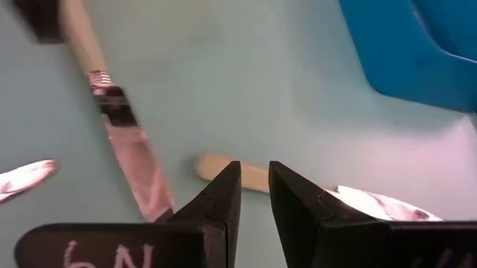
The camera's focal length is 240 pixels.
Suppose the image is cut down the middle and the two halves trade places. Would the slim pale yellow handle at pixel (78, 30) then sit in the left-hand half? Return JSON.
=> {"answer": "no"}
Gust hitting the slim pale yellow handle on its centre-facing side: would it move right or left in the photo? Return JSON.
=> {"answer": "left"}
